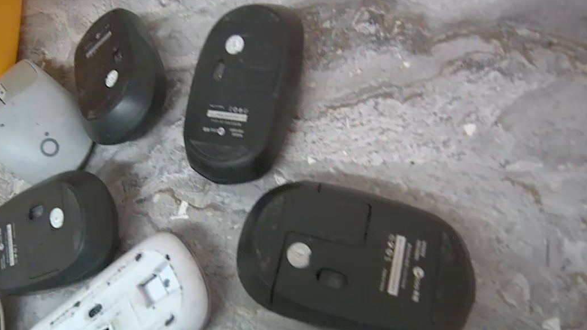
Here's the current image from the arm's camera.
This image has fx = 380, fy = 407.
> What is the longest measurement of the oval black mouse at (x=242, y=96)? Use inches. Use a full sentence.
The estimated length of the oval black mouse at (x=242, y=96) is 4 in.
> width of the oval black mouse at (x=242, y=96)? Use inches. Tell me briefly.
The oval black mouse at (x=242, y=96) measures 2 in across.
